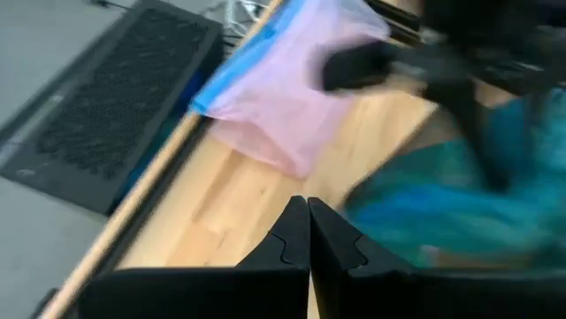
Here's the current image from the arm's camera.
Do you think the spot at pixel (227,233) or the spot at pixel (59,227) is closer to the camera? spot at pixel (227,233)
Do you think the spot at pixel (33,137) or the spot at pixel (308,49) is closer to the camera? spot at pixel (308,49)
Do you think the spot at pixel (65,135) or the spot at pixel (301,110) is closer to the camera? spot at pixel (301,110)
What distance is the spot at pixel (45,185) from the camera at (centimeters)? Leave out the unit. 58.3
